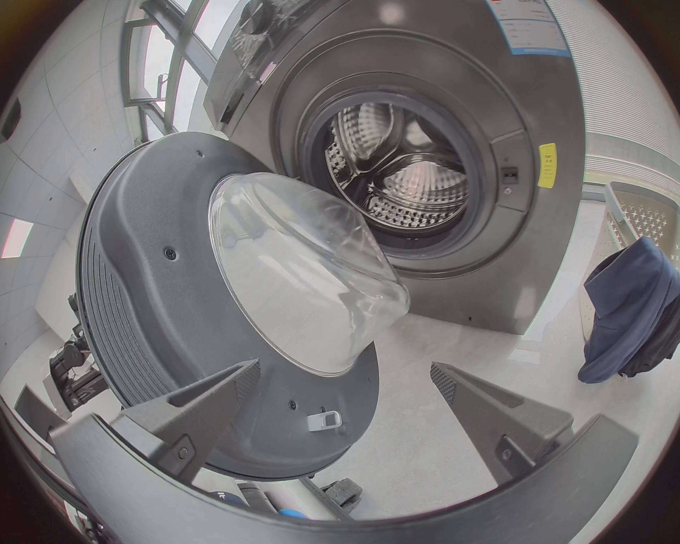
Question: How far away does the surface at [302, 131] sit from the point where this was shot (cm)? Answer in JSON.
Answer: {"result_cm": 25.5}

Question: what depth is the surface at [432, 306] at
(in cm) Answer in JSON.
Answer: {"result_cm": 48.1}

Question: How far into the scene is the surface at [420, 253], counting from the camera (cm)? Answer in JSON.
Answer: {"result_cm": 35.1}

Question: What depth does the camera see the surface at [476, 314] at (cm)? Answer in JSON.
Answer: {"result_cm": 39.7}

